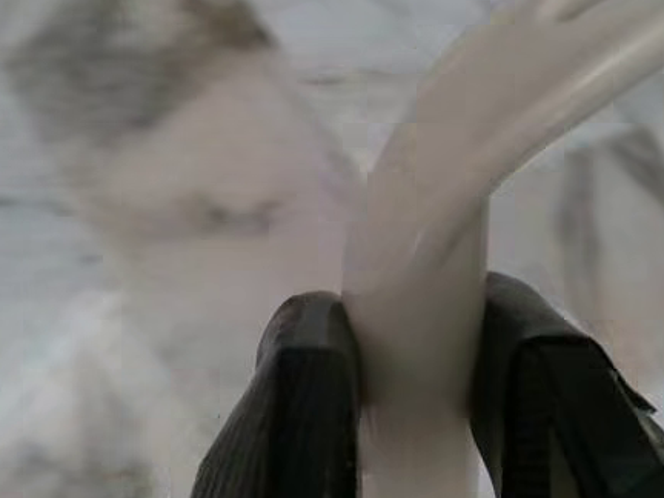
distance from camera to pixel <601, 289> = 818 mm
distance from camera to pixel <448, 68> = 69 mm
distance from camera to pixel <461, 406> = 88 mm
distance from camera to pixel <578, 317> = 798 mm
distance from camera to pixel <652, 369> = 804 mm
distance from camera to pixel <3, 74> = 798 mm
